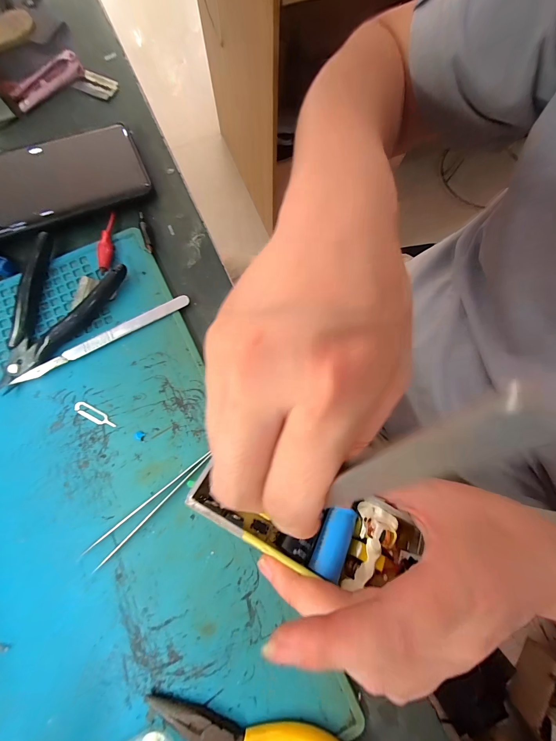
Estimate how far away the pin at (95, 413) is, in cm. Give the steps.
Edge pixels: (74, 404), (116, 427)
Actual size ≈ 3.4 cm
Size in pixels = √((116 − 74)² + (427 − 404)²) = 48 px
Focal length ≈ 270 px
Distance = focal length × actual size / size in pixels = 270 × 3.4 / 48 = 19.1 cm
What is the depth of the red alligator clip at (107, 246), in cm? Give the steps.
Edge pixels: (111, 213), (109, 269)
Actual size ≈ 4.5 cm
Size in pixels = √((111 − 109)² + (269 − 213)²) = 56 px
Distance = focal length × actual size / size in pixels = 270 × 4.5 / 56 = 21.7 cm
